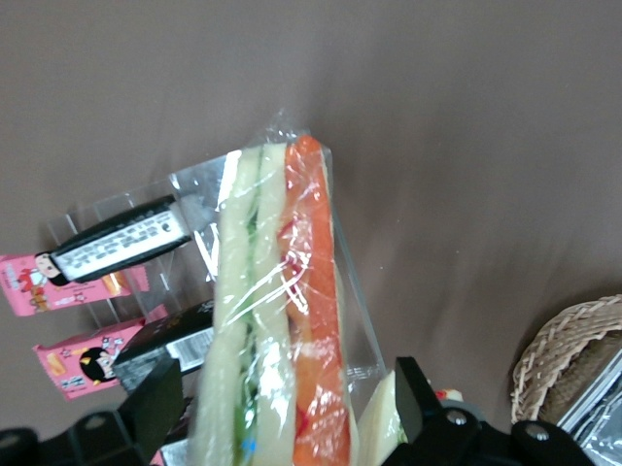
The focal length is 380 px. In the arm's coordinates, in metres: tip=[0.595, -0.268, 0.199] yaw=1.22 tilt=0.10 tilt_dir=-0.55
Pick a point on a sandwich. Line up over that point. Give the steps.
Sandwich: at (277, 311)
Where the gripper would land: (291, 361)
Error right in the picture ≈ -0.004 m
Error up in the picture ≈ 0.027 m
Picture right, in the arm's axes = (cos(yaw), sin(yaw)) = (cos(1.22), sin(1.22)) = (0.344, 0.939)
Picture up, in the arm's axes = (-sin(yaw), cos(yaw)) = (-0.939, 0.344)
Move = error right × picture right + error up × picture up = -0.004 × (0.344, 0.939) + 0.027 × (-0.939, 0.344) = (-0.027, 0.006) m
New position = tip + move = (0.595, -0.268) + (-0.027, 0.006) = (0.568, -0.262) m
Length of the move = √((-0.027)² + 0.006²) = 0.028 m
Lined up to begin with (within 0.02 m)? 0.028 ≥ 0.02, so no
